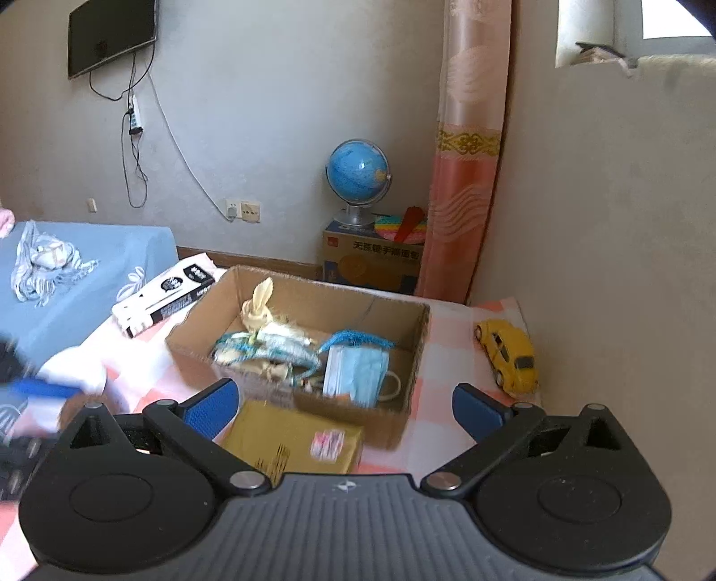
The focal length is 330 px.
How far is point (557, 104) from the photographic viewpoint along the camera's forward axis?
12.94 inches

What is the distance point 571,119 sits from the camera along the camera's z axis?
11.46 inches

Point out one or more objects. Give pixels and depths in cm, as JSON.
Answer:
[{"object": "gold box", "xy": [291, 440], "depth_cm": 21.4}, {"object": "globe", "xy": [358, 172], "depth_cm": 95.4}, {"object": "yellow toy car", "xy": [509, 352], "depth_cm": 32.3}, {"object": "cream cloth knot", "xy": [259, 308], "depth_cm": 35.0}]

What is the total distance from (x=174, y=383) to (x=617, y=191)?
478 mm

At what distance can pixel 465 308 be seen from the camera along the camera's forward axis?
444 millimetres

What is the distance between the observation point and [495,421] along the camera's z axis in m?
0.098

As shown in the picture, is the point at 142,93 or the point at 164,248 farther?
the point at 142,93

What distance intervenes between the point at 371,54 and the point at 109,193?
60.11 inches

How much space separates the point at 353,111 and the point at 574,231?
96.8 cm

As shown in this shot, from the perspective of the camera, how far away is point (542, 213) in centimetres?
40.4

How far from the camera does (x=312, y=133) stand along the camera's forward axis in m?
1.101

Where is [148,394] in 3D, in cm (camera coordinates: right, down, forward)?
(-21.4, 9.6, 30.7)

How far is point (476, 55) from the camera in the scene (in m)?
0.515

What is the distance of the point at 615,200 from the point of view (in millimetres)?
211

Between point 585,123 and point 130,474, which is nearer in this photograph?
point 130,474

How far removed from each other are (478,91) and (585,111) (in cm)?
39.8

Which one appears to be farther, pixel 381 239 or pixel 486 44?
pixel 381 239

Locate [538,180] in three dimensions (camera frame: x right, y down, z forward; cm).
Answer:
(29.2, -19.2, 42.1)
